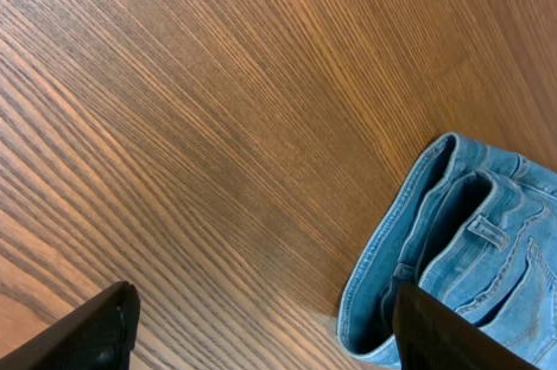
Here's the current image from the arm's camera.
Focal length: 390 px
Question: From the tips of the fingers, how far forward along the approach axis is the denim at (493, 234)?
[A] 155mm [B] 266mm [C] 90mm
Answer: [A]

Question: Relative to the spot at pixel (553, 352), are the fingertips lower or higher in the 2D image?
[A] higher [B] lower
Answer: [A]

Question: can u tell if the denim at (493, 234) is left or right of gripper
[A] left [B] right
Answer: [B]

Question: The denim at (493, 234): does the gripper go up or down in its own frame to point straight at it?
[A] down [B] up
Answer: [A]

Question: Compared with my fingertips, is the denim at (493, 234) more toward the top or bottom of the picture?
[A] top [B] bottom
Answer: [A]

